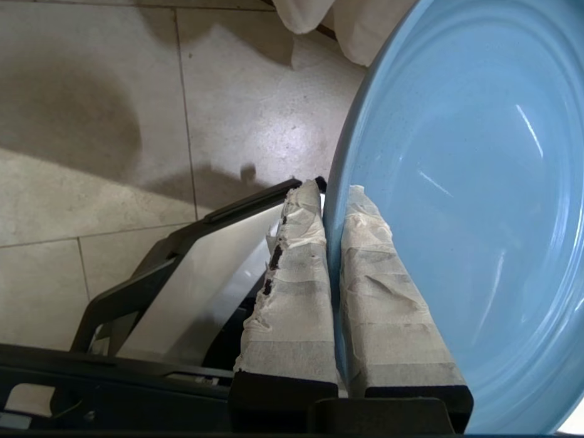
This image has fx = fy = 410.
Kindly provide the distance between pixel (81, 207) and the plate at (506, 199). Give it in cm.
58.2 cm
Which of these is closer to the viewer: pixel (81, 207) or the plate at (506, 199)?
the plate at (506, 199)
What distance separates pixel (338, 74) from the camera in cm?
69.5 cm
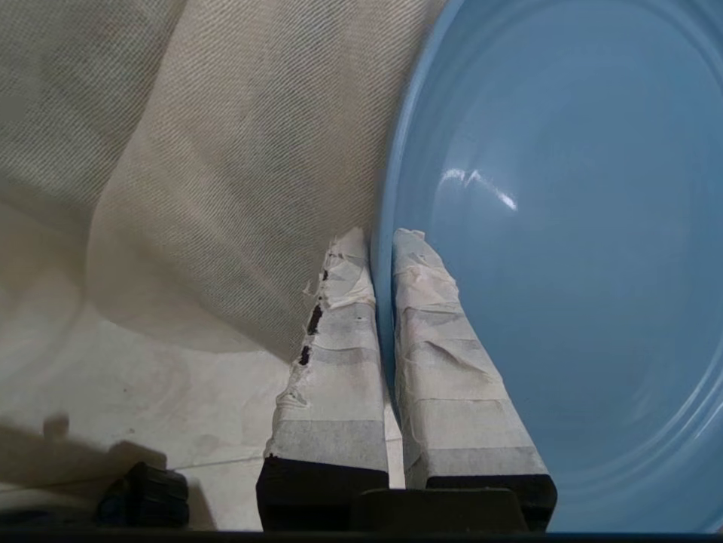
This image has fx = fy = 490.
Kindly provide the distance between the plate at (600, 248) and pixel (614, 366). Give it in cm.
4.7 cm
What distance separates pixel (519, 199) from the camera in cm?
17.3 cm
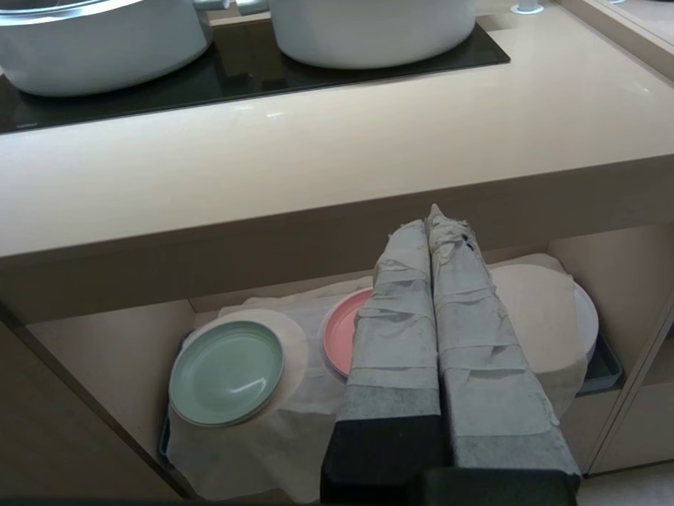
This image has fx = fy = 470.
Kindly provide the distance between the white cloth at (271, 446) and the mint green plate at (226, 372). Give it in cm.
14.4 cm
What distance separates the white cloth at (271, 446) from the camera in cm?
75.7 cm
